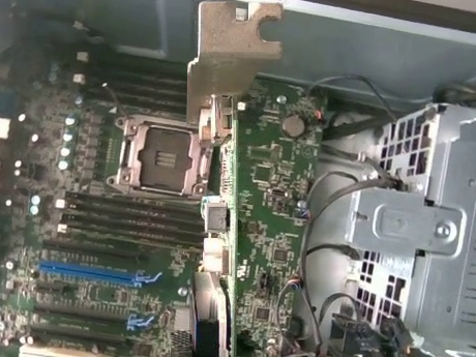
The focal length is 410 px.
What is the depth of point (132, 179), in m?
0.379
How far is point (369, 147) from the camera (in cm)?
40.8
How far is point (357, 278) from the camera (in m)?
0.404
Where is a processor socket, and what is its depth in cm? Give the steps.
Pixel: (166, 160)
Endpoints: (121, 152), (209, 164)
Span in the image = sqrt((209 - 121)^2 + (164 - 152)^2) = 89 px
Physical span: about 8.3 cm
Depth = focal length * physical span / span in the image = 410 * 8.3 / 89 = 38.2 cm
